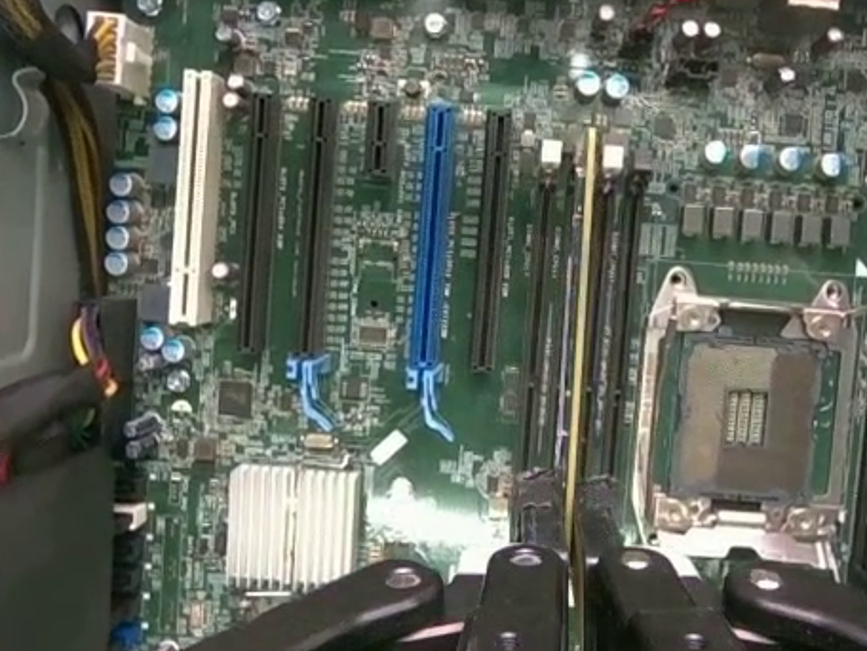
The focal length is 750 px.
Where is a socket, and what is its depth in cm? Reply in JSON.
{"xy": [746, 417], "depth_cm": 26.9}
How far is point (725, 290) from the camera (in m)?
0.269
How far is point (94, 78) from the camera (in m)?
0.224
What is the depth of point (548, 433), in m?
0.268
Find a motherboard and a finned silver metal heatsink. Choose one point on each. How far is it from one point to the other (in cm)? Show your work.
Motherboard: pixel (371, 288), depth ≈ 26.8 cm
Finned silver metal heatsink: pixel (295, 526), depth ≈ 26.0 cm
Difference across the image ≈ 8.6 cm
Depth difference = 26.8 − 26.0 = 0.8 cm
Total distance = √(difference across the image² + depth difference²) = √(8.6² + 0.8²) = 8.6 cm
